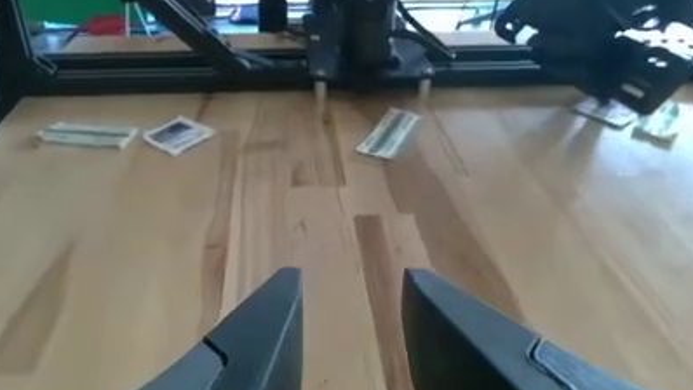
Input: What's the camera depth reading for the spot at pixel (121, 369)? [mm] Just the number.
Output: 288
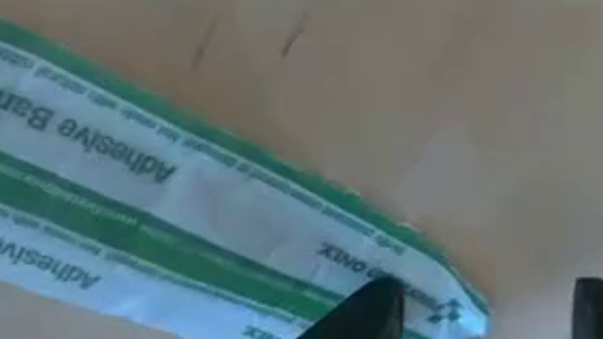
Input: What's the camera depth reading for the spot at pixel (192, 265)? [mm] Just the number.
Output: 108
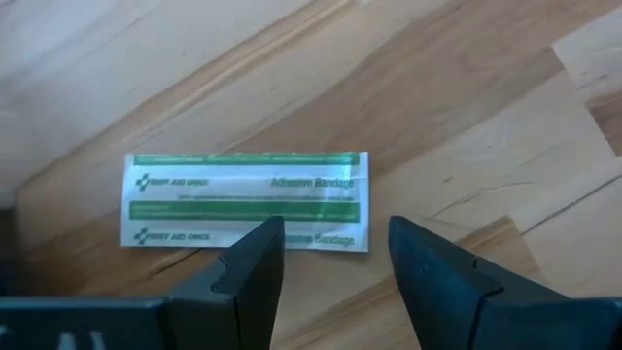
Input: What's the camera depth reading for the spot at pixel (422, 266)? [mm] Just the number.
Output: 83
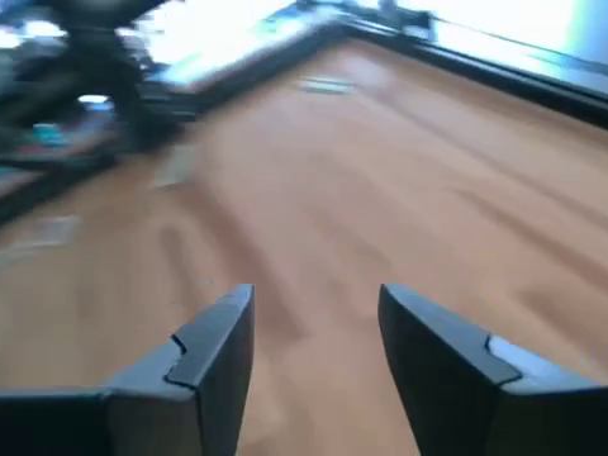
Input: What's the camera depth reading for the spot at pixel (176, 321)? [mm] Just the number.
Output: 368
